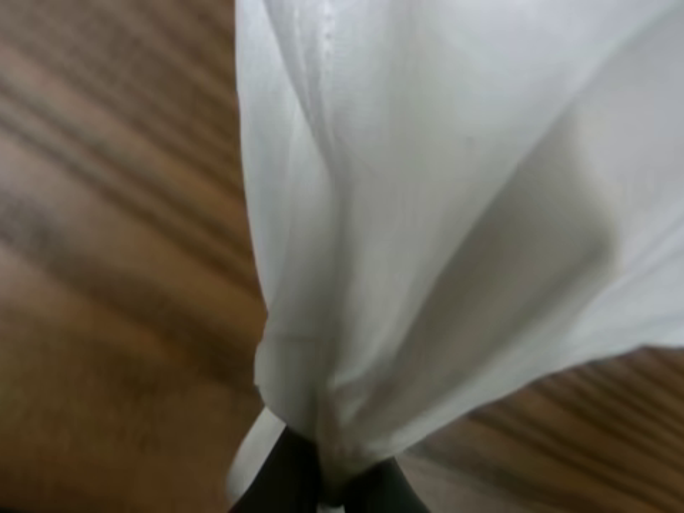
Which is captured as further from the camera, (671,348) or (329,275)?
(671,348)

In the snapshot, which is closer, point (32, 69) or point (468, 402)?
point (32, 69)

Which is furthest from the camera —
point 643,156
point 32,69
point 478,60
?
point 643,156

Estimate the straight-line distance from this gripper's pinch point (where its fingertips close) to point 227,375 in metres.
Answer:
0.07

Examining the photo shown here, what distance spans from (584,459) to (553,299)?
0.09 metres

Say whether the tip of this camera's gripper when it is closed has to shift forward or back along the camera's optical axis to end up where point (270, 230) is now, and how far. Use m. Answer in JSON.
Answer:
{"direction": "forward", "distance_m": 0.035}

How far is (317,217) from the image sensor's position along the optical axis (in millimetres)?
133

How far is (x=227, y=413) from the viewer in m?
0.16

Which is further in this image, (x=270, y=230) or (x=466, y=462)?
(x=466, y=462)

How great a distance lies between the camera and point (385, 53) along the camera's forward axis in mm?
118

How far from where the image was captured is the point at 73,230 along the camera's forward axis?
12.0 centimetres

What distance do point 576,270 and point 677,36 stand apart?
73mm

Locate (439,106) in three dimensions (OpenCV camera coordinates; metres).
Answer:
(0.027, -0.041, 0.127)

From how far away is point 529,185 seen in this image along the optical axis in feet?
0.47

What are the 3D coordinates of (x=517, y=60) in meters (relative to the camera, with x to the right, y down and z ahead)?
(0.048, -0.053, 0.125)

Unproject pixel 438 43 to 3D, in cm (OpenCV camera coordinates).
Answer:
(2.5, -5.5, 11.9)

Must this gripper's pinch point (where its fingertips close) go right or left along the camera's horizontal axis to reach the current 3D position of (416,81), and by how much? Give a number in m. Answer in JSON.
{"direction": "right", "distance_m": 0.022}

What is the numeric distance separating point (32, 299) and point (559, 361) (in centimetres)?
17.5

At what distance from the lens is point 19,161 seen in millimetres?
110

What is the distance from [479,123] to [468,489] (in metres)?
0.15

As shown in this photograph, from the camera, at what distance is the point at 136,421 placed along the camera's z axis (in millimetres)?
150

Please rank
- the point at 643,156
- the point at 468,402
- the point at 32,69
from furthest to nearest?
1. the point at 468,402
2. the point at 643,156
3. the point at 32,69

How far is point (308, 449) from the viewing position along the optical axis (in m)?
0.07

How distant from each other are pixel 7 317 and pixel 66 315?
15 mm

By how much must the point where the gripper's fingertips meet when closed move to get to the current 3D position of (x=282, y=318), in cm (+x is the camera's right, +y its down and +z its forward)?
(-1.6, -1.5, 4.7)

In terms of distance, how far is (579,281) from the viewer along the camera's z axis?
159 mm

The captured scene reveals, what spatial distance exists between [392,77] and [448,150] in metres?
0.03
